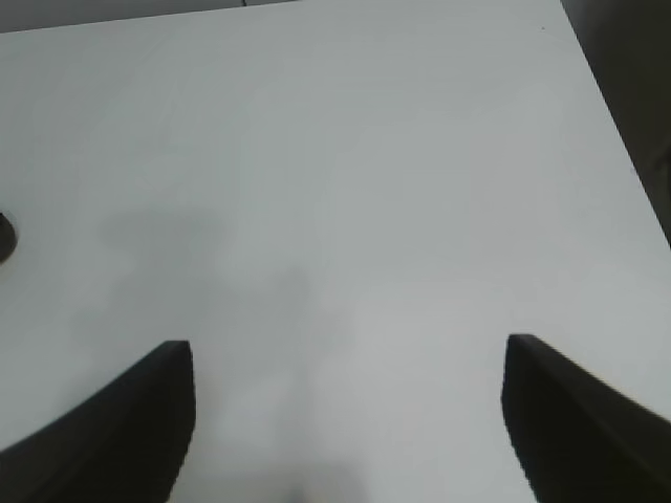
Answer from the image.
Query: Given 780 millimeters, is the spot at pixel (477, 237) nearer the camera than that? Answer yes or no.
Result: yes
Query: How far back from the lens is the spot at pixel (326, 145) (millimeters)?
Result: 484 millimeters
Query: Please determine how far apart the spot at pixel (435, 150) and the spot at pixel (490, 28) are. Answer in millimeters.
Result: 187 millimeters
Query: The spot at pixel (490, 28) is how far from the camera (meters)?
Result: 0.567 meters
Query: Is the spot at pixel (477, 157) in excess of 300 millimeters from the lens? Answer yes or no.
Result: yes
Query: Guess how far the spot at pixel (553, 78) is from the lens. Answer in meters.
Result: 0.522 meters
